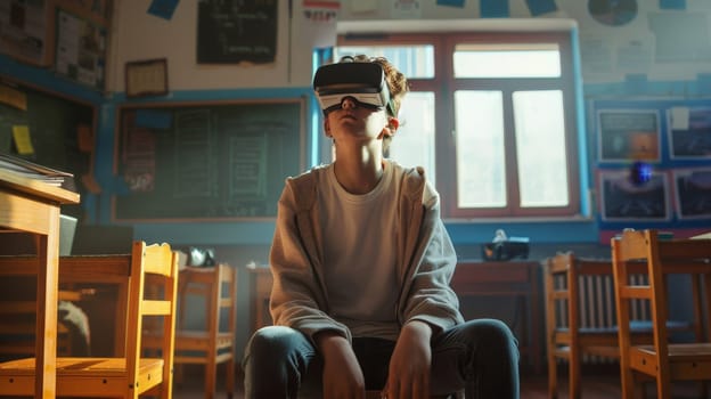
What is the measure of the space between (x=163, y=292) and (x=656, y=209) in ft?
10.3

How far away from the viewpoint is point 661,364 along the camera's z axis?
166cm

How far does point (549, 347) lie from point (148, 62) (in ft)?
10.3

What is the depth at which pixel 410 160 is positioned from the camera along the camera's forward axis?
420cm

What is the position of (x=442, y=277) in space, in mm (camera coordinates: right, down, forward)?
(165, 148, 1141)

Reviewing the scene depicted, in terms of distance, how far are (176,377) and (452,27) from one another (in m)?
2.92

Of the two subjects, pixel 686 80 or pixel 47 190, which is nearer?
pixel 47 190

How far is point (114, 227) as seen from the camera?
278cm

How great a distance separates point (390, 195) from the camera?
3.99 feet

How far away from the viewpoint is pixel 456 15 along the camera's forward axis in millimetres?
4109

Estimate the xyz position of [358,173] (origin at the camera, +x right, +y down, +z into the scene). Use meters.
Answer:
(0.01, -0.05, 1.20)

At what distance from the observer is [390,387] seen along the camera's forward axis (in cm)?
92

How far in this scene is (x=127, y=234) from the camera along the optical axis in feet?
9.04

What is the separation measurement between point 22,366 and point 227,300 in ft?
6.00

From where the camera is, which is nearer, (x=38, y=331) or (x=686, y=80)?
(x=38, y=331)

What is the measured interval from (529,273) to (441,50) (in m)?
1.71

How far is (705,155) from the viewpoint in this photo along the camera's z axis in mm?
3932

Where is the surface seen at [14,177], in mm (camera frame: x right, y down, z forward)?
(-572, -37, 1011)

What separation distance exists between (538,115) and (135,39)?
285 centimetres

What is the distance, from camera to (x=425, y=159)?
421cm

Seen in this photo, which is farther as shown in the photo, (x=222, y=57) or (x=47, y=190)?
(x=222, y=57)
